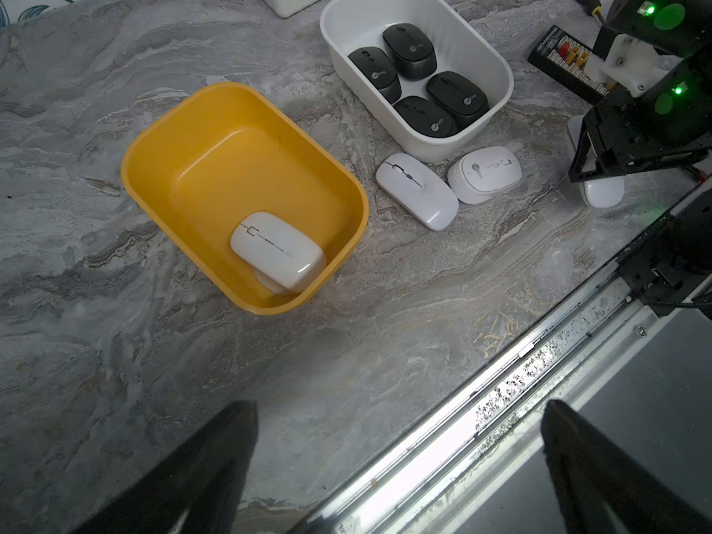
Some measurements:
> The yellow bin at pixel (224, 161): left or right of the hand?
Left.
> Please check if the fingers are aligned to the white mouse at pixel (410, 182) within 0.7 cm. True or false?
False.
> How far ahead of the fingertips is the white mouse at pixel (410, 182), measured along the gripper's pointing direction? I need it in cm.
Roughly 30 cm.
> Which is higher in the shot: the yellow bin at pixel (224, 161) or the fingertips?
The yellow bin at pixel (224, 161).
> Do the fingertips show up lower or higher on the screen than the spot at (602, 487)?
Higher.
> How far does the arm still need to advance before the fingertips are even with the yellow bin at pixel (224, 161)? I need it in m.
Roughly 0.33 m.
